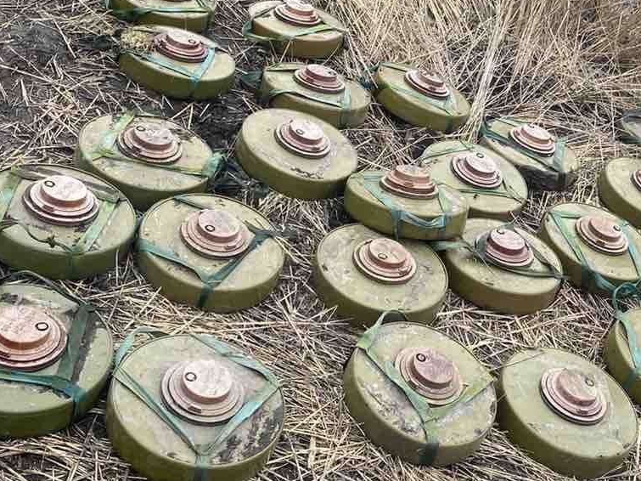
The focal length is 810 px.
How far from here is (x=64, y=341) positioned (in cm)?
248

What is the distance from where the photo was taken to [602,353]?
3130 mm

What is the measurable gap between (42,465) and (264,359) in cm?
72

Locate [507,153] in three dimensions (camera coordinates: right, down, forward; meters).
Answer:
(0.90, -0.42, 3.81)

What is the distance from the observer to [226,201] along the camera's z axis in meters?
3.12

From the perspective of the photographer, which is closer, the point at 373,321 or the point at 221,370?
the point at 221,370

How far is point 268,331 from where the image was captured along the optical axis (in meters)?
2.89

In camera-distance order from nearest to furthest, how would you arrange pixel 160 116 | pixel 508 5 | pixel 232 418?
pixel 232 418
pixel 160 116
pixel 508 5

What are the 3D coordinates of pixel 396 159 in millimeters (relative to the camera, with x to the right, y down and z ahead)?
(361, -381, 3766)

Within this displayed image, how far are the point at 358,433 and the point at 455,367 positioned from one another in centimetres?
39

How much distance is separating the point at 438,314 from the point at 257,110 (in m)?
1.31

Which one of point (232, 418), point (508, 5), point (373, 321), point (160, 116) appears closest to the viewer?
point (232, 418)

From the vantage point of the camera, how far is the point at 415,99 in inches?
152

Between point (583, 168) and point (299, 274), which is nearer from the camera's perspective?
point (299, 274)

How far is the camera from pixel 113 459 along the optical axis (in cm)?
243

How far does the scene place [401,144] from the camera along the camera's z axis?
3.84 m

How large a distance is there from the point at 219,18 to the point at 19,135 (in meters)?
1.31

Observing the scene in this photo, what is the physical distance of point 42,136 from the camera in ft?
11.0

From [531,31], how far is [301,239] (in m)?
2.14

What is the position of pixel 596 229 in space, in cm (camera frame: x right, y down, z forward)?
(119, -4, 340)

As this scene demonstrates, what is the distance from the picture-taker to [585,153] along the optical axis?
4099 millimetres

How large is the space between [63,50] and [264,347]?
1797mm

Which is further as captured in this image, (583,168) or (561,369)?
(583,168)
